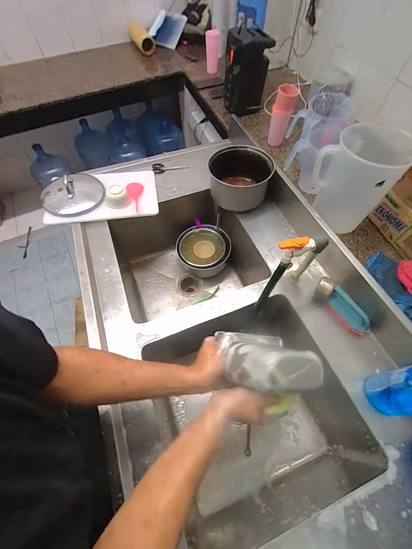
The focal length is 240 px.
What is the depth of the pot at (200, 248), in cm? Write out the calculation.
Opposite edges: (175, 249), (231, 249)
Actual size across the view ≈ 25.6 cm
Size in the image = 231 − 175 = 56 px
Depth = focal length × actual size ÷ size in the image = 240 × 25.6 ÷ 56 = 109.7 cm
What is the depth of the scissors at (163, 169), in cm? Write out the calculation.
Opposite edges: (152, 170), (188, 167)
Actual size across the view ≈ 15.8 cm
Size in the image = √((188 − 152)² + (170 − 167)²) = 36 px
Depth = focal length × actual size ÷ size in the image = 240 × 15.8 ÷ 36 = 105.3 cm
